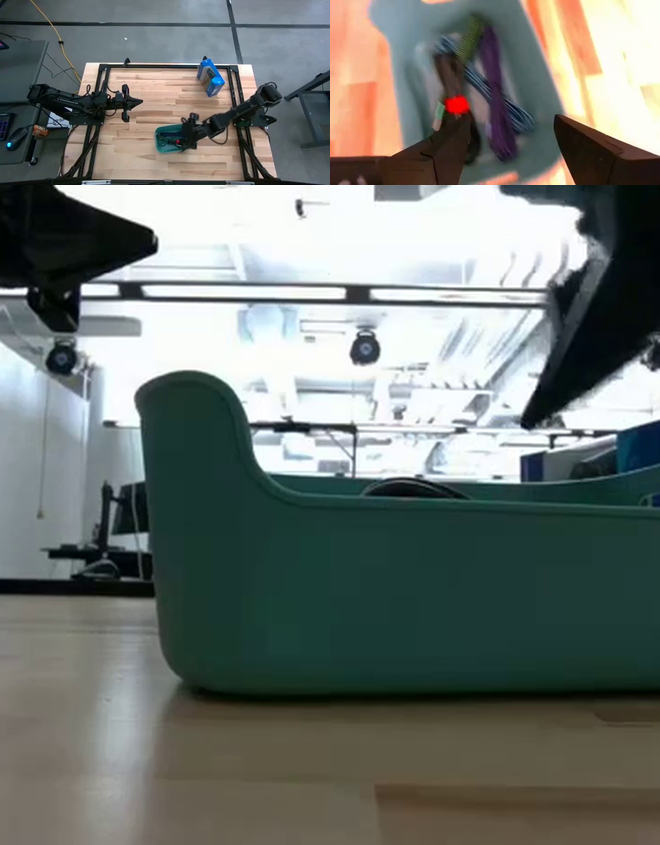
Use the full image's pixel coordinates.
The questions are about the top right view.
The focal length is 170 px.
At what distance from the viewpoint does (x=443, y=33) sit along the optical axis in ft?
0.73

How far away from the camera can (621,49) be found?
0.806 feet

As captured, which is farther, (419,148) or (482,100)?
(482,100)

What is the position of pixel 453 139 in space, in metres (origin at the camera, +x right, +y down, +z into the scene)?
(-0.020, 0.021, 0.074)

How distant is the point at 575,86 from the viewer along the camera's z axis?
22.8 cm

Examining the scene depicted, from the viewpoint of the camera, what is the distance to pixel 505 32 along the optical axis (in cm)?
20.9

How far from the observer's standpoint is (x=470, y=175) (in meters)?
0.19

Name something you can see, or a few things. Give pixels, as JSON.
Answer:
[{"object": "cables", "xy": [495, 87]}]

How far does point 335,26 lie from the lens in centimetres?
23.7

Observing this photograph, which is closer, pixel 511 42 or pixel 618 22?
pixel 511 42

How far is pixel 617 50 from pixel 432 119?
27.9 centimetres

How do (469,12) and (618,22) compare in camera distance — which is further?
(618,22)

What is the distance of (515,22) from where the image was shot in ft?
0.62

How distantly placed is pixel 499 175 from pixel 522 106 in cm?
8.7

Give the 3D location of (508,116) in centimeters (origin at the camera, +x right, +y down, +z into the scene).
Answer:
(1.2, 2.9, 19.8)

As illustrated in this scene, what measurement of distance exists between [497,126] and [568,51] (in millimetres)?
152

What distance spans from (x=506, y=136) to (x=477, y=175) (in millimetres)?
55

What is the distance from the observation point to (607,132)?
0.703 ft
